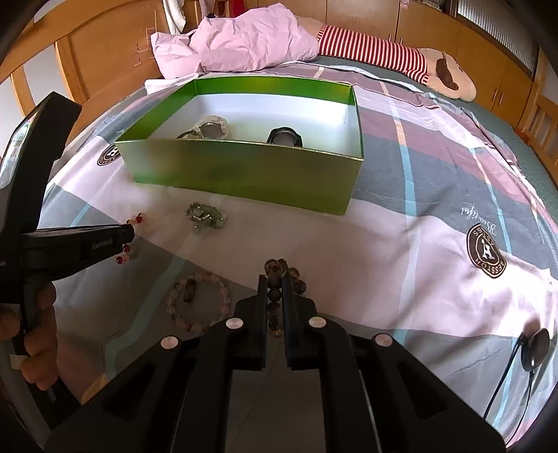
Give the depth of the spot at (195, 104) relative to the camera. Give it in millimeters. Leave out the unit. 323
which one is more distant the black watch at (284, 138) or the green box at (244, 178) black watch
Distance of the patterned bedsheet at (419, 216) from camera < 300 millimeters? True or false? True
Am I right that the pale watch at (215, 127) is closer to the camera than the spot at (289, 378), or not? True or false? False
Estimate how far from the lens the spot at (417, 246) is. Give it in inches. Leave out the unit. 7.2
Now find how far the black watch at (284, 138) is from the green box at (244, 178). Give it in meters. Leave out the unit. 0.089
